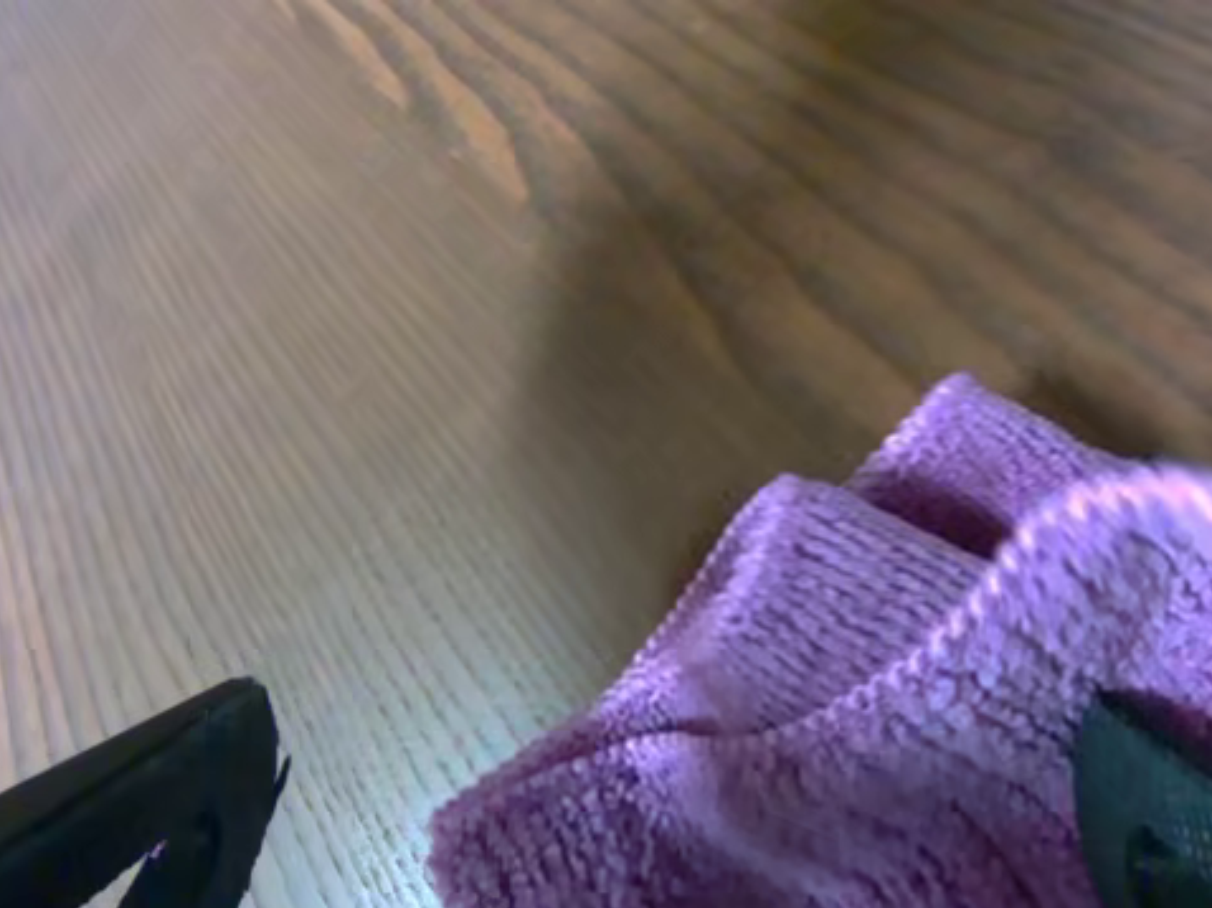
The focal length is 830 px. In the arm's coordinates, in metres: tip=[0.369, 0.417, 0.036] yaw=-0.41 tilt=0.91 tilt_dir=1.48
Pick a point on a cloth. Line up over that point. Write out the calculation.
Cloth: at (810, 764)
Where the gripper would land: (691, 759)
Gap right in the picture ≈ 0.014 m
Gap up in the picture ≈ 0.000 m
Picture right, in the arm's axes = (cos(yaw), sin(yaw)) = (cos(-0.41), sin(-0.41)) = (0.917, -0.399)
Picture up, in the arm's axes = (-sin(yaw), cos(yaw)) = (0.399, 0.917)
Move = gap right · picture right + gap up · picture up = 0.014 · (0.917, -0.399) + 0.000 · (0.399, 0.917) = (0.013, -0.006) m
Target = tip + move = (0.369, 0.417) + (0.013, -0.006) = (0.382, 0.411) m
Distance to move = √(0.013² + (-0.006)²) = 0.014 m
Lined up already (within 0.02 m)? 0.014 < 0.02, so yes
